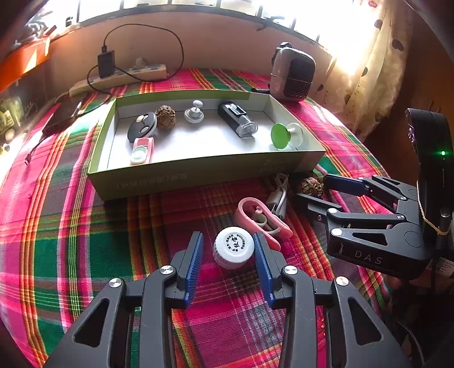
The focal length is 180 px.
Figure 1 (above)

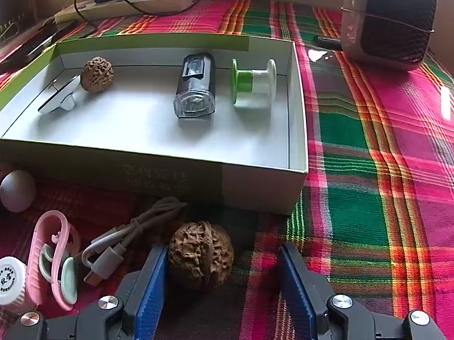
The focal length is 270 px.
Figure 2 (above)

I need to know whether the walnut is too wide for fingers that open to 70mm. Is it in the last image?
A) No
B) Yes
A)
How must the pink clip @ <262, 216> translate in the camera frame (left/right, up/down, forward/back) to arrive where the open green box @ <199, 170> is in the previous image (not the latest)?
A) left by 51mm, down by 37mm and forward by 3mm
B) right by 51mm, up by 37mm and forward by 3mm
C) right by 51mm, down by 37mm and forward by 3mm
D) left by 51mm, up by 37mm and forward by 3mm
D)
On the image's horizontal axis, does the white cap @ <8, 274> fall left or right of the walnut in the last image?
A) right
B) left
B)
